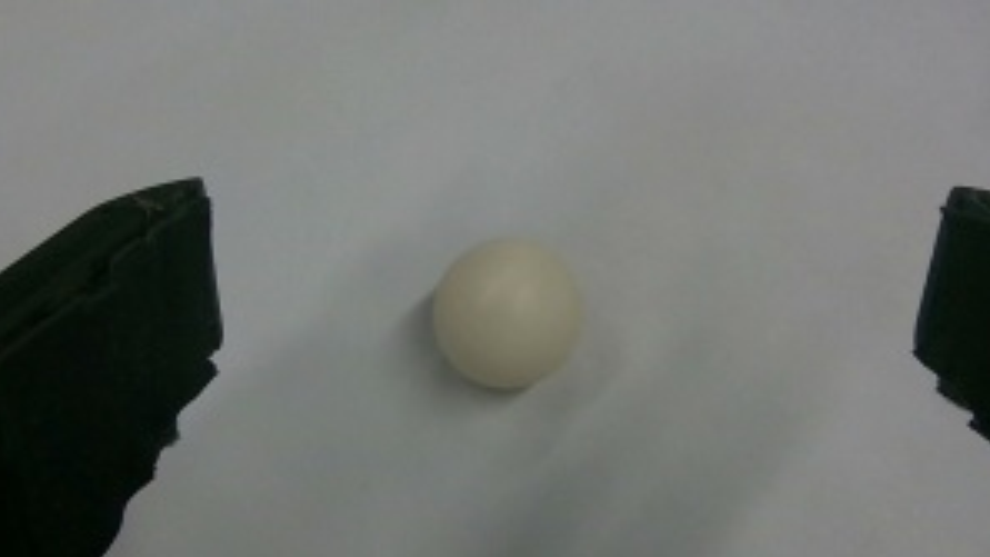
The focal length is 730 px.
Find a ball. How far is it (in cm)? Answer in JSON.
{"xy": [508, 308], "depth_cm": 18.4}
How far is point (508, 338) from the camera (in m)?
0.184
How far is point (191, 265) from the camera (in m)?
0.080
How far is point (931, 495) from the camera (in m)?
0.188
